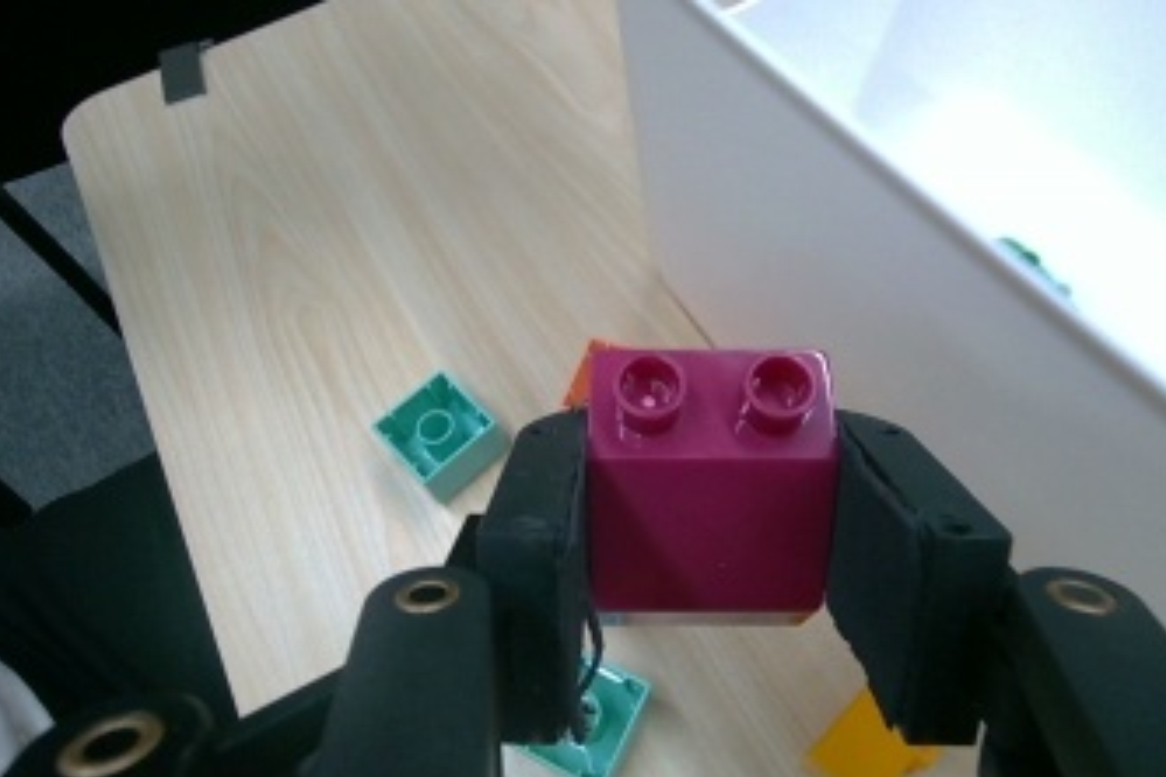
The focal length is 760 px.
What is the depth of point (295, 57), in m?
0.40
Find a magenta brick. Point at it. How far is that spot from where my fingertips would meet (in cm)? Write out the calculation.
Where the fingertips would meet: pixel (699, 463), depth ≈ 11.2 cm
Magenta brick: pixel (709, 456), depth ≈ 9.1 cm
Forward = object depth − fingertip depth = 9.1 − 11.2 = -2.1 cm
Right of the fingertips ≈ -0.1 cm
Down from the fingertips ≈ -0.2 cm
Straight-line distance = √(forward² + right² + down²) = √((-2.1)² + (-0.1)² + (-0.2)²) = 2.1 cm
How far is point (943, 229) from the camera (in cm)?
12.7
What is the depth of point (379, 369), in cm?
30.0
